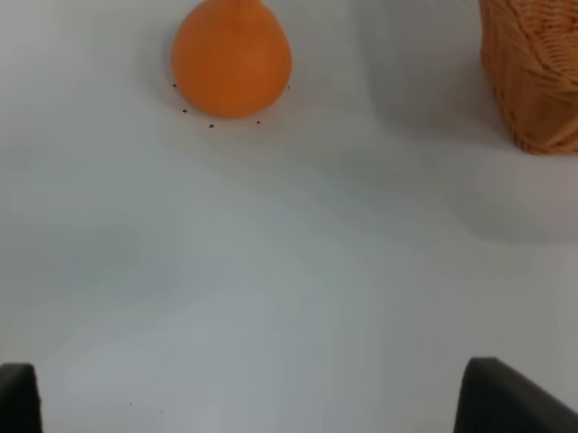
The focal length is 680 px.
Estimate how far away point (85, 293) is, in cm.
40.9
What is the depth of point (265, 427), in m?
0.370
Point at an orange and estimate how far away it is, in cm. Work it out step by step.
Location: (232, 53)
Edges: (200, 3), (258, 111)
Size in the image = sqrt((258 - 200)**2 + (111 - 3)**2) = 123 px
Real size ~ 8.1 cm
Distance = focal length * real size / size in the image = 680 * 8.1 / 123 = 44.8 cm
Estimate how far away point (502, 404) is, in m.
0.106
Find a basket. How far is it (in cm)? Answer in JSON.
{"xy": [535, 55], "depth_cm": 39.5}
